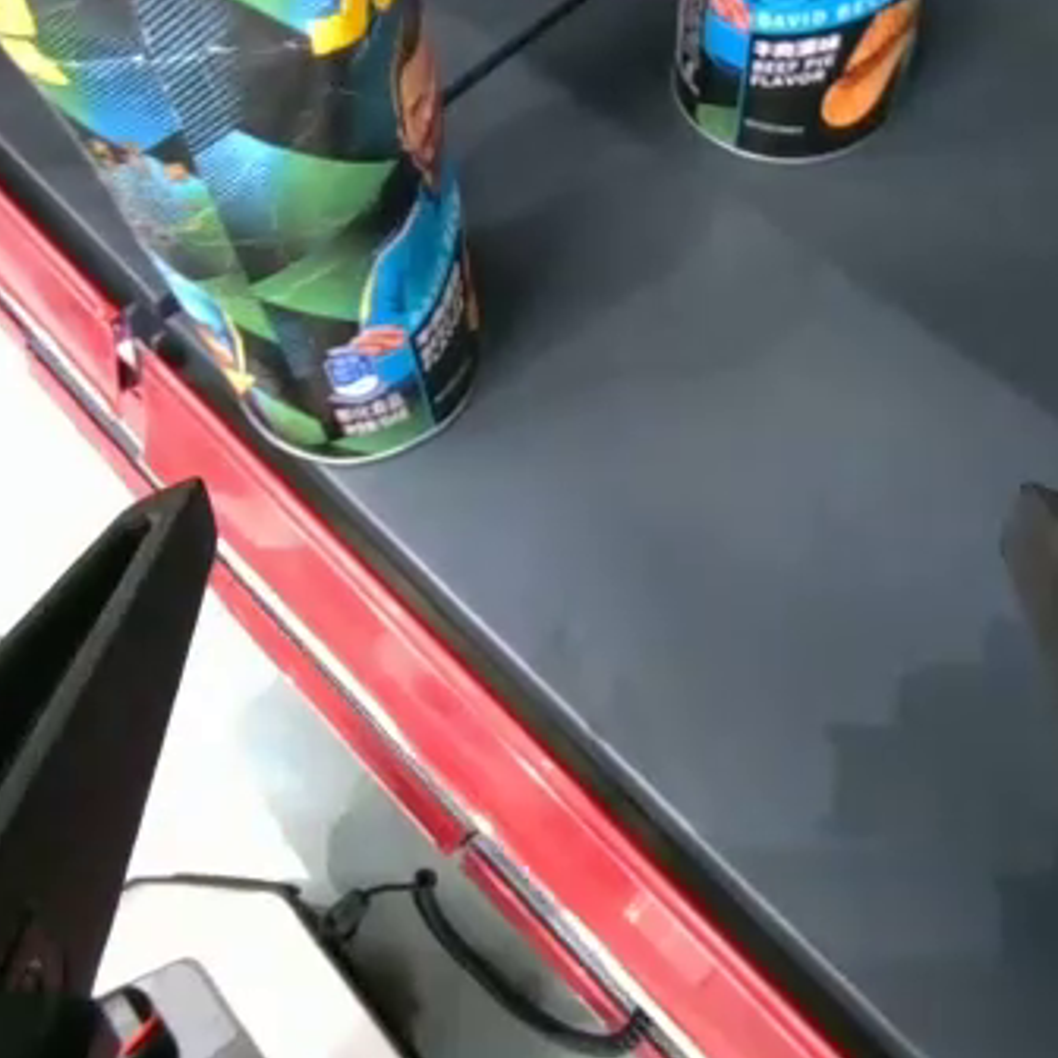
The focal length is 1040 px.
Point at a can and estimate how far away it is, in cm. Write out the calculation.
Pixel: (791, 48)
Edge pixels: (675, 72), (902, 72)
Size in pixels = 902 − 675 = 227 px
Real size ≈ 5.9 cm
Depth = focal length × real size / size in pixels = 1040 × 5.9 / 227 = 27.0 cm
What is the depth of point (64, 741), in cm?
8.6
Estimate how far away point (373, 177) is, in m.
0.181
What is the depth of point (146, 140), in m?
0.161
